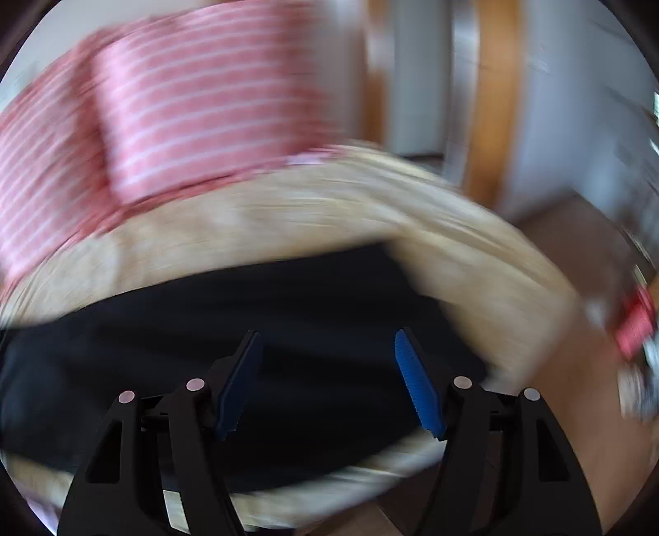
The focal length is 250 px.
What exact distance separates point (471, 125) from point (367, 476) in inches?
61.90

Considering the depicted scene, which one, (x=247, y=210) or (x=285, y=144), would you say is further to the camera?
(x=285, y=144)

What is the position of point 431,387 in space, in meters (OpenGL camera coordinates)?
(0.034, -0.038, -0.073)

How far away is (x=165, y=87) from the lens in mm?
271

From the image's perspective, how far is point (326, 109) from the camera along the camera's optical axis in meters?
0.416

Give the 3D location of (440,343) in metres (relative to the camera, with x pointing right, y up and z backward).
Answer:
(0.080, -0.052, -0.167)

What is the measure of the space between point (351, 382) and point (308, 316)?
0.060 metres

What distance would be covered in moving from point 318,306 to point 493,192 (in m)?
1.482

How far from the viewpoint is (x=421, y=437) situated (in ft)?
0.393

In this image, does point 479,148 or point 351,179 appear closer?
point 351,179

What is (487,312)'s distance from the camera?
0.183 m

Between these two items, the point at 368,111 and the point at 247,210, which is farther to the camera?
the point at 368,111

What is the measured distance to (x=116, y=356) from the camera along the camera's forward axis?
0.150 m

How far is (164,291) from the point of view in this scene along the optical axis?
7.52 inches

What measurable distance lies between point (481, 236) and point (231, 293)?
0.865 ft

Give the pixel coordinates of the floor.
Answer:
(577,392)

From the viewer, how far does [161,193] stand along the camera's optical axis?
0.363m

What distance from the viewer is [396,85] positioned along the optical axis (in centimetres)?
180.5

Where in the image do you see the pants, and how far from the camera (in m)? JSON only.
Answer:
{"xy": [288, 330], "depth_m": 0.177}
